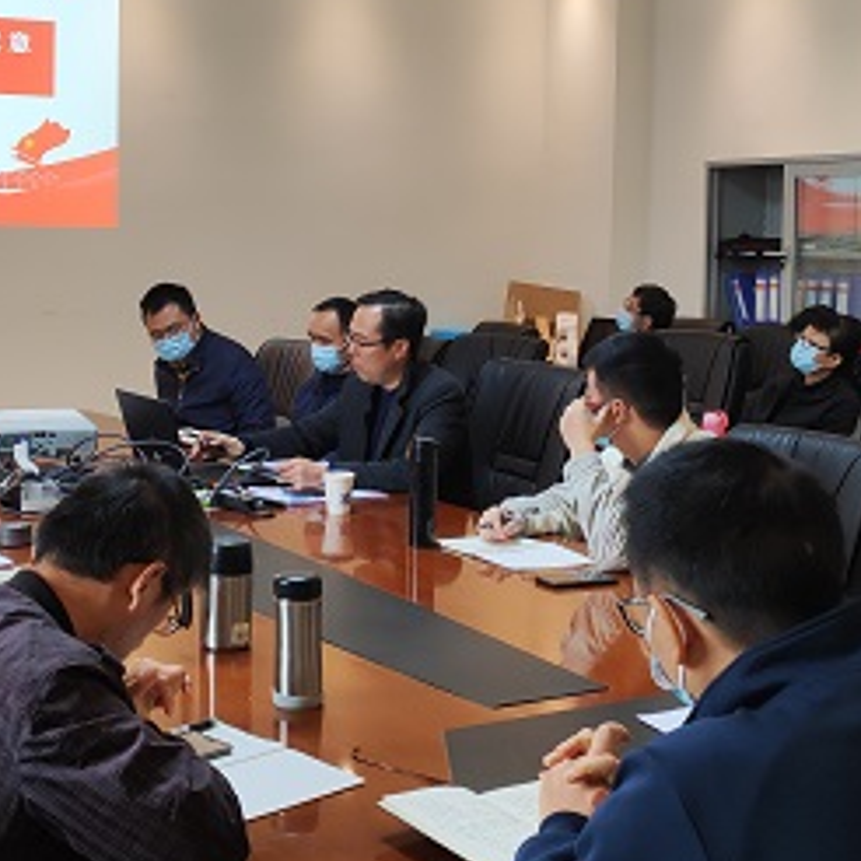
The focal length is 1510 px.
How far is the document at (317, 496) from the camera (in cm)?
393.9
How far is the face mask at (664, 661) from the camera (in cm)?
150.0
